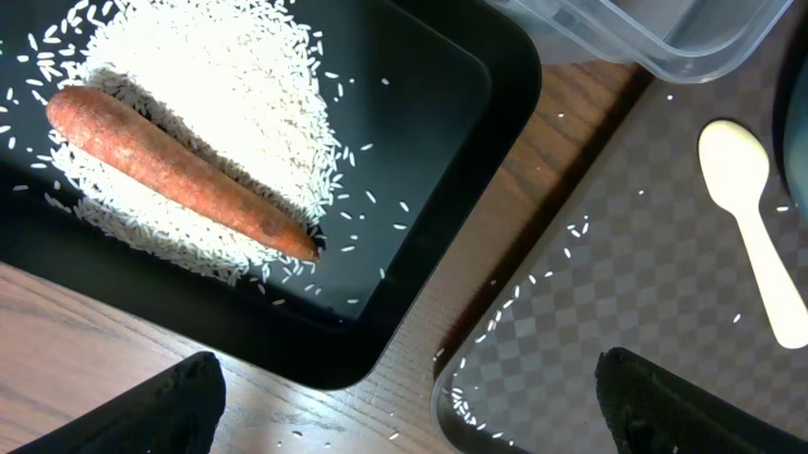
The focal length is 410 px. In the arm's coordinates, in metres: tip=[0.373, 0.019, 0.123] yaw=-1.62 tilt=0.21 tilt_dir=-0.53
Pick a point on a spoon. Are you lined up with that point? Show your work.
Spoon: pixel (734, 157)
Spot straight below the gripper: (381, 227)
Offset right in the image: about 0.191 m
Offset up in the image: about 0.037 m
Image right, in the arm's axes = (cos(yaw), sin(yaw)) = (cos(-1.62), sin(-1.62)) = (-0.049, -0.999)
Image up, in the arm's axes = (-sin(yaw), cos(yaw)) = (0.999, -0.049)
Move = offset right * image right + offset up * image up = 0.191 * (-0.049, -0.999) + 0.037 * (0.999, -0.049) = (0.028, -0.193) m
Goal = tip + move = (0.373, 0.019) + (0.028, -0.193) = (0.401, -0.174) m
Distance to move = sqrt(0.028^2 + (-0.193)^2) = 0.195 m
Lined up (within 0.02 m)? 0.195 >= 0.02, so no
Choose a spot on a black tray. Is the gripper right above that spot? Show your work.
Black tray: pixel (442, 120)
Spot straight below the gripper: (381, 227)
Offset right in the image: about 0.031 m
Offset up in the image: about 0.056 m
Image right, in the arm's axes = (cos(yaw), sin(yaw)) = (cos(-1.62), sin(-1.62)) = (-0.049, -0.999)
Image up, in the arm's axes = (-sin(yaw), cos(yaw)) = (0.999, -0.049)
Move = offset right * image right + offset up * image up = 0.031 * (-0.049, -0.999) + 0.056 * (0.999, -0.049) = (0.054, -0.034) m
Goal = tip + move = (0.373, 0.019) + (0.054, -0.034) = (0.427, -0.015) m
Distance to move = sqrt(0.054^2 + (-0.034)^2) = 0.064 m
Lined up (within 0.02 m)? 0.064 >= 0.02, so no
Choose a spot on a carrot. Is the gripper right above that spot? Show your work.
Carrot: pixel (102, 126)
Spot straight below the gripper: (381, 227)
Offset right in the image: about -0.116 m
Offset up in the image: about 0.052 m
Image right, in the arm's axes = (cos(yaw), sin(yaw)) = (cos(-1.62), sin(-1.62)) = (-0.049, -0.999)
Image up, in the arm's axes = (-sin(yaw), cos(yaw)) = (0.999, -0.049)
Move = offset right * image right + offset up * image up = -0.116 * (-0.049, -0.999) + 0.052 * (0.999, -0.049) = (0.058, 0.113) m
Goal = tip + move = (0.373, 0.019) + (0.058, 0.113) = (0.431, 0.132) m
Distance to move = sqrt(0.058^2 + 0.113^2) = 0.127 m
Lined up (within 0.02 m)? 0.127 >= 0.02, so no
